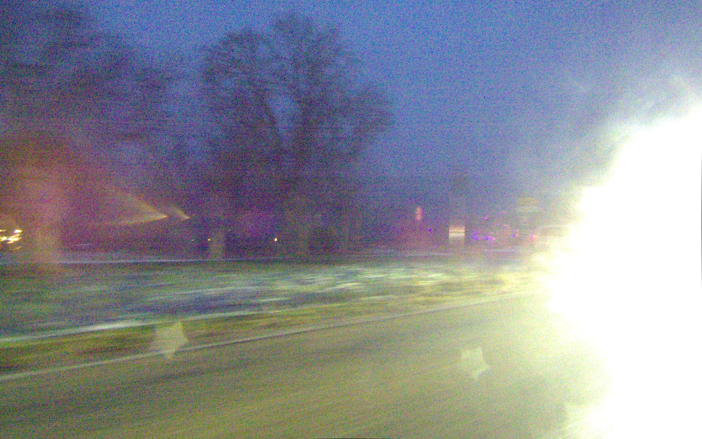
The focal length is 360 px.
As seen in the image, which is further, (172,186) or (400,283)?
(172,186)

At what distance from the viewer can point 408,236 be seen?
34.4 meters

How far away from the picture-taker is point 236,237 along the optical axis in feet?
85.3

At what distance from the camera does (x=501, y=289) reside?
7.77 metres

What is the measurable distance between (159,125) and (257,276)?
614 cm

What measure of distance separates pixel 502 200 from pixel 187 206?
69.7ft

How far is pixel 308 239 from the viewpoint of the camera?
23.0 metres

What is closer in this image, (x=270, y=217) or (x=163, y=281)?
(x=163, y=281)

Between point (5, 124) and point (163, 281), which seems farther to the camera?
point (5, 124)

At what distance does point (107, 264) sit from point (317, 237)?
12.4m

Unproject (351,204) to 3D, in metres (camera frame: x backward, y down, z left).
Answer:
(-21.23, -0.98, 0.10)

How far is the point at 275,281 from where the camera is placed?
8531 millimetres

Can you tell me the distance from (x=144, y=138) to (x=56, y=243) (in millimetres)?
5576

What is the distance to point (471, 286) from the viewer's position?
7824 mm

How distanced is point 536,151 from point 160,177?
955 inches

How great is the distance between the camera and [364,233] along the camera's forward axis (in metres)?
39.9

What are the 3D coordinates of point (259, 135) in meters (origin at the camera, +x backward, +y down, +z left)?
(-11.70, -2.69, 3.06)

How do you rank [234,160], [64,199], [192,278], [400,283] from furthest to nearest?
1. [234,160]
2. [64,199]
3. [192,278]
4. [400,283]

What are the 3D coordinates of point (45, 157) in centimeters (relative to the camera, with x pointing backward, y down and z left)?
(-1136, -195, 972)

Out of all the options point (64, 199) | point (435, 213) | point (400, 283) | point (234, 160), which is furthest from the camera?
point (435, 213)

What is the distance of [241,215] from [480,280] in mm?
20925

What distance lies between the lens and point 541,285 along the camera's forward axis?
845 centimetres

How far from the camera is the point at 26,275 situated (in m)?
9.45
